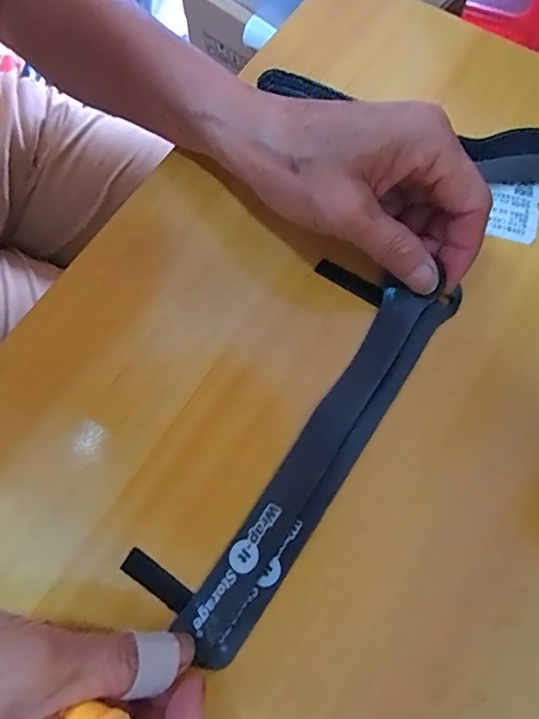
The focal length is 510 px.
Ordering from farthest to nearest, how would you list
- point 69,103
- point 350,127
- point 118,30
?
1. point 69,103
2. point 118,30
3. point 350,127

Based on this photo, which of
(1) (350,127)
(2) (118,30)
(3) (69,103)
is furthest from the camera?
(3) (69,103)

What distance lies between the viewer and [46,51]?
0.288m

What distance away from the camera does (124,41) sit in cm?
24.9

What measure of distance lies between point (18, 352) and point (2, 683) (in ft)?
0.473

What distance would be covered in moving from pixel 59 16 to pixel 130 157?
6.32 inches

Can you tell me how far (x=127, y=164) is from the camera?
1.410 ft

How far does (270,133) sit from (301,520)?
0.160 m

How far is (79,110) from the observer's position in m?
0.429

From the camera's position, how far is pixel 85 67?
0.277 m

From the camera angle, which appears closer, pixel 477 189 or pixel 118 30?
pixel 477 189

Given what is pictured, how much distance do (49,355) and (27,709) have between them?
0.147 metres

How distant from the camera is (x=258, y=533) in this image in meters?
0.212

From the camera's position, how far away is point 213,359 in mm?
249

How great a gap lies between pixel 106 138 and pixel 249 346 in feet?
0.940

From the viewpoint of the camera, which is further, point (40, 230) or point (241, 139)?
point (40, 230)

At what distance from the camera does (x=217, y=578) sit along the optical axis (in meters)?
0.209

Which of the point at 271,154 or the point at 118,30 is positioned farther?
the point at 118,30

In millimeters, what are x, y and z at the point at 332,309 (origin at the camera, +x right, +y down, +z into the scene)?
(31, -25, 250)

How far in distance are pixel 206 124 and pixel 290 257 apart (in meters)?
0.074

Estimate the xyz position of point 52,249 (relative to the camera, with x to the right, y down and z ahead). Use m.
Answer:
(-0.192, -0.097, 0.449)

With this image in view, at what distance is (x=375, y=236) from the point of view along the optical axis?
215 mm

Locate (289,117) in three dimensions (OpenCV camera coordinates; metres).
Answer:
(0.008, -0.097, 0.204)
